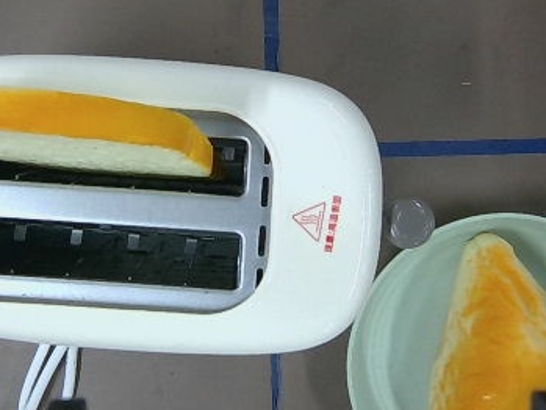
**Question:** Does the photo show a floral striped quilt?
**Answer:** Nope.

